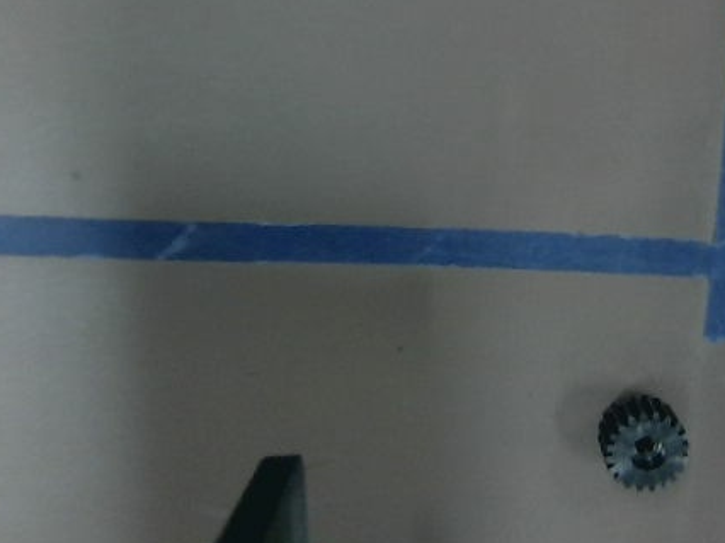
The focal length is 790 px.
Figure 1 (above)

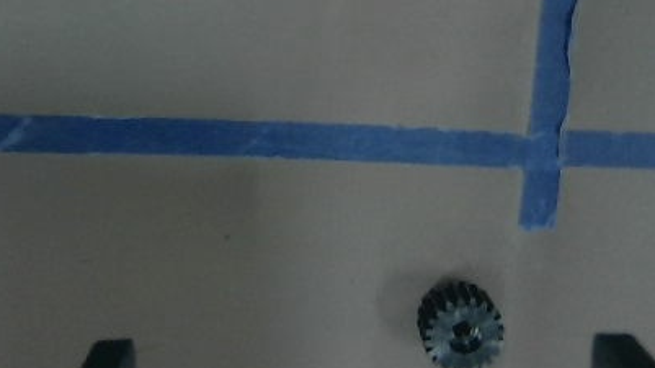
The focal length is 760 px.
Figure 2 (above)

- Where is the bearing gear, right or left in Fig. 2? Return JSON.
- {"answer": "right"}
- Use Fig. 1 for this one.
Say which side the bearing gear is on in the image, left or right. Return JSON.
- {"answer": "right"}
